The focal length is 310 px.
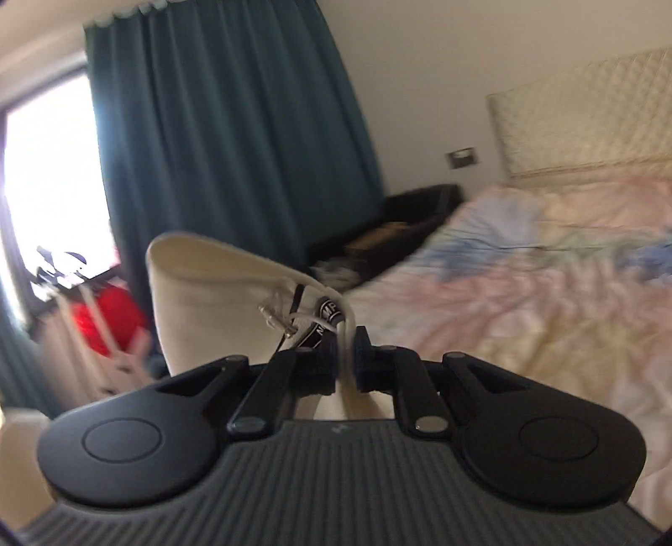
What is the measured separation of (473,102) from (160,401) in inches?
59.29

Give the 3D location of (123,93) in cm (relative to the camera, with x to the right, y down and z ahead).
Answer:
(-114.3, -89.1, 115.6)

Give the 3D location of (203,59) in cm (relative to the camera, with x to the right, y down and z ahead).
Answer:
(-76.0, -112.0, 132.6)

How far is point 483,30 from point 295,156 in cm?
115.2

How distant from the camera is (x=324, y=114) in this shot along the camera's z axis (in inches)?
66.00

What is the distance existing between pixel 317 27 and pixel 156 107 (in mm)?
1207

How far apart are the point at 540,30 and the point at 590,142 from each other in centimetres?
51.9

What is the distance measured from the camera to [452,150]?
1.394 m

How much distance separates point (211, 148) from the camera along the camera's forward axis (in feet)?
4.570

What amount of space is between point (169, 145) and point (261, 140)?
477 mm

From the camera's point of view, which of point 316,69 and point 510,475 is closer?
point 510,475

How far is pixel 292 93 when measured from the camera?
156.7 centimetres

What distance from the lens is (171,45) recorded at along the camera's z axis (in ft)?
4.054

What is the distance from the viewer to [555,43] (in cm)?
76.7

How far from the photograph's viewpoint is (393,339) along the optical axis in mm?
495

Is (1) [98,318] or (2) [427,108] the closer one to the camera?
(1) [98,318]

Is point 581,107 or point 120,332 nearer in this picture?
point 581,107

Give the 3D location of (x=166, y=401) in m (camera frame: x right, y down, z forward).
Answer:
(-0.042, 0.033, 0.061)

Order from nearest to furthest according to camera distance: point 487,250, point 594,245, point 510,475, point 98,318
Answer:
1. point 510,475
2. point 594,245
3. point 487,250
4. point 98,318

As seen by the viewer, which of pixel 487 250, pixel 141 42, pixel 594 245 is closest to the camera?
pixel 594 245

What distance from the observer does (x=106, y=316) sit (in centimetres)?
91.7

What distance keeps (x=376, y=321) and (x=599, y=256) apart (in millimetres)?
457

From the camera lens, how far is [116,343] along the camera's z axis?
0.931m
